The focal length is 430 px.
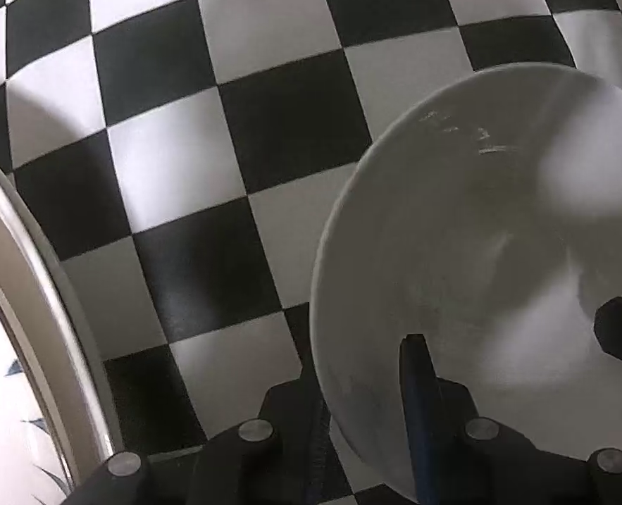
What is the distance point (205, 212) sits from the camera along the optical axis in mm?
138

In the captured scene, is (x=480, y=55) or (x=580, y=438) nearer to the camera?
(x=580, y=438)

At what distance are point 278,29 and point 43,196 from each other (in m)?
0.104

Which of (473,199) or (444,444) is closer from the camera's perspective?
(444,444)

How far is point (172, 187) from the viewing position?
138 millimetres

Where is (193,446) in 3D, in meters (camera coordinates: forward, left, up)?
(0.144, 0.045, -0.071)

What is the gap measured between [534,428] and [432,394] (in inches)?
2.40

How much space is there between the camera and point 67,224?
13.8 cm

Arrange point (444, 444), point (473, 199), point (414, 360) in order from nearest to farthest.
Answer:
1. point (444, 444)
2. point (414, 360)
3. point (473, 199)

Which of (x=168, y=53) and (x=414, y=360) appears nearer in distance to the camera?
(x=414, y=360)

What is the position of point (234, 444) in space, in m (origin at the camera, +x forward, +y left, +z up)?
(0.075, 0.015, -0.036)

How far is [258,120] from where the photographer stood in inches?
5.36

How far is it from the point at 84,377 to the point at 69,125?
9.0 cm

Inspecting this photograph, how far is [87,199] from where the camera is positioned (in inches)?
5.41

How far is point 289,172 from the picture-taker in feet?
0.452

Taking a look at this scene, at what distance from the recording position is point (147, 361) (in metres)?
0.142

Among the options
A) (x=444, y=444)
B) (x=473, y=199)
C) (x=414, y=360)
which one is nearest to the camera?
(x=444, y=444)

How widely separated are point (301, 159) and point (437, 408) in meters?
0.088

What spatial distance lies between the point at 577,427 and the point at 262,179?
5.11 inches

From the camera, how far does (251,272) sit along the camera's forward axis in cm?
14.0

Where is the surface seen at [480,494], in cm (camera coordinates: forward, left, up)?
(6.2, -2.8, -4.2)

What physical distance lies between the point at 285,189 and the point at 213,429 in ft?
0.290

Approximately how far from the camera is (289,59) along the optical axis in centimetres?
13.4
